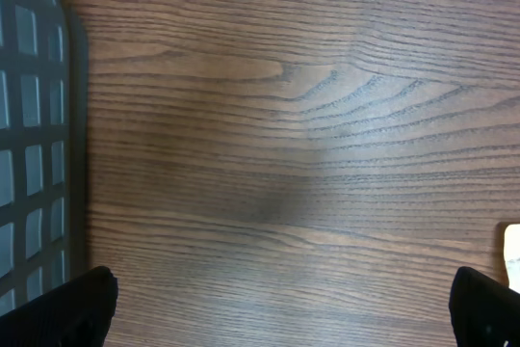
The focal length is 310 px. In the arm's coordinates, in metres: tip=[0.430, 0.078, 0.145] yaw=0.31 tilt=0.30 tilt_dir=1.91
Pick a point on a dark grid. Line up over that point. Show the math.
Dark grid: at (2, 58)
Where the gripper would land: (279, 186)
Offset right in the image ~ -0.124 m
Offset up in the image ~ 0.076 m
Image right, in the arm's axes = (cos(yaw), sin(yaw)) = (cos(0.31), sin(0.31)) = (0.952, 0.305)
Image up, in the arm's axes = (-sin(yaw), cos(yaw)) = (-0.305, 0.952)
Move = offset right * image right + offset up * image up = -0.124 * (0.952, 0.305) + 0.076 * (-0.305, 0.952) = (-0.141, 0.035) m
Target = tip + move = (0.430, 0.078) + (-0.141, 0.035) = (0.289, 0.113) m
Distance to move = sqrt((-0.141)**2 + 0.035**2) = 0.145 m
Lined up to begin with (within 0.02 m)? 0.145 >= 0.02, so no
